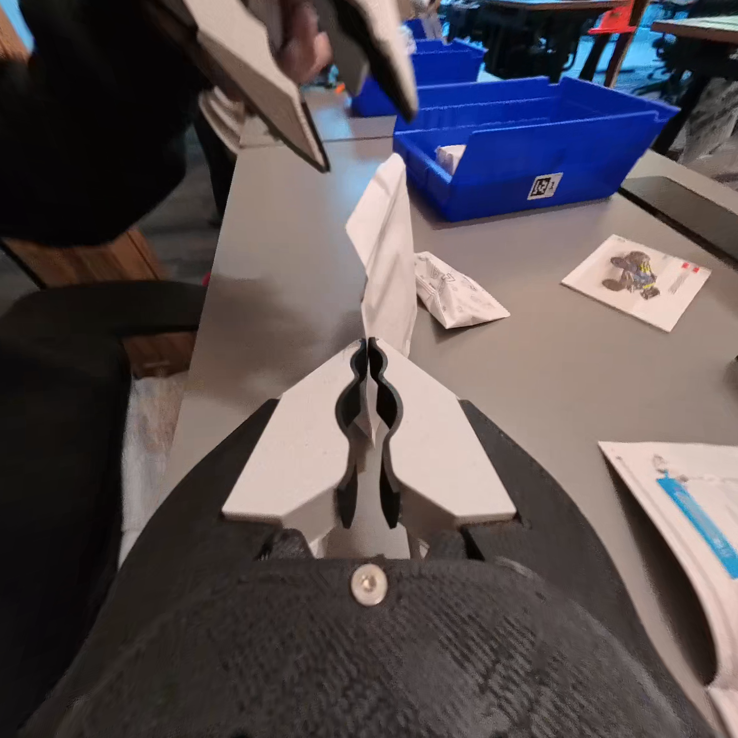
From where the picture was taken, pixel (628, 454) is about 0.213 m away.
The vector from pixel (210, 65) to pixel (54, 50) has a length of 0.135 m.
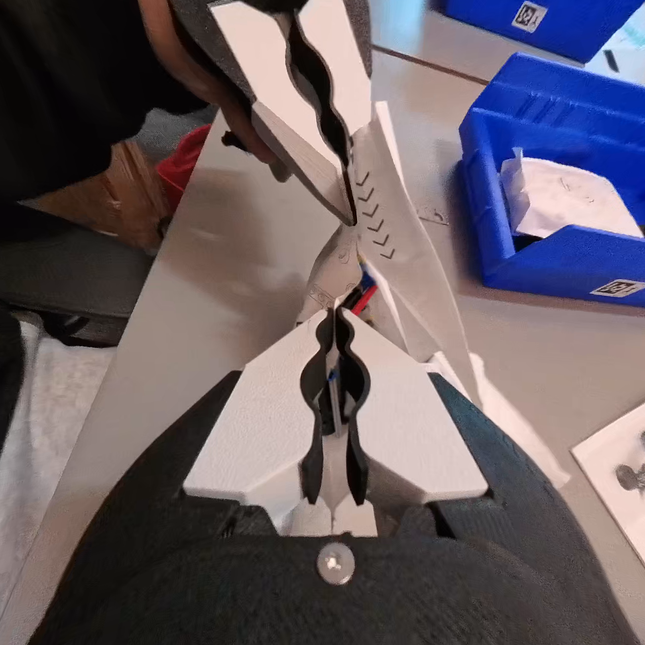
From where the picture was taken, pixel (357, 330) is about 0.113 m away.
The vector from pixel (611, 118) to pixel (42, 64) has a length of 0.516 m.
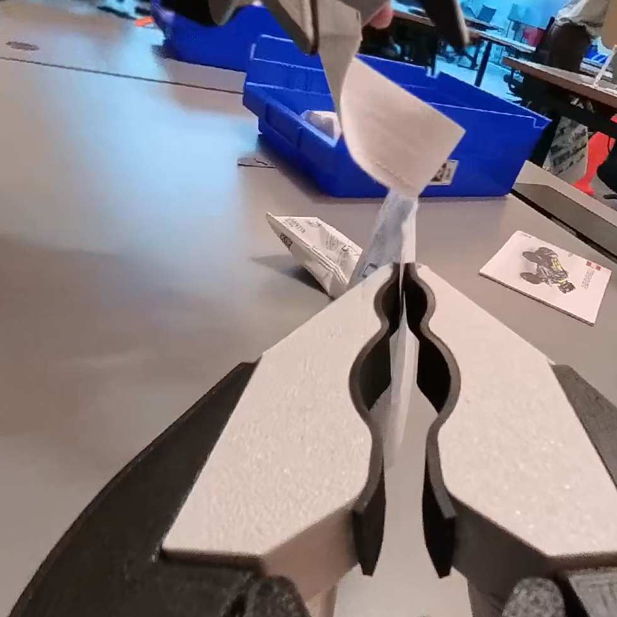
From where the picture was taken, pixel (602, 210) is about 0.666 m away.
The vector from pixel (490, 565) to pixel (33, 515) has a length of 0.184 m.
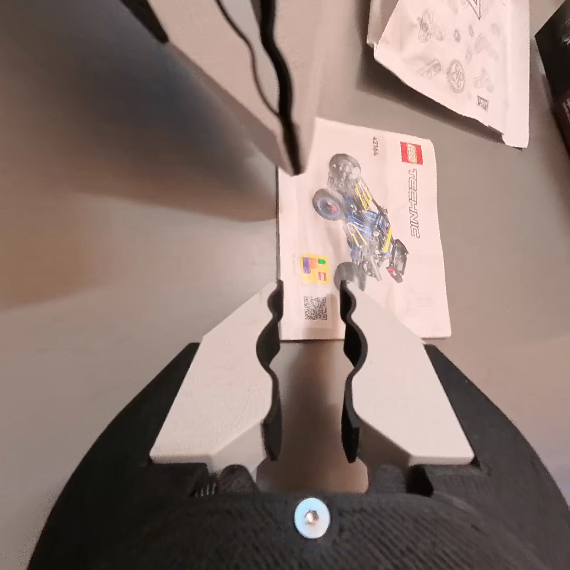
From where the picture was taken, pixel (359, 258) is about 0.174 m away.
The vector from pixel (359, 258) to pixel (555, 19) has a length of 0.275 m.
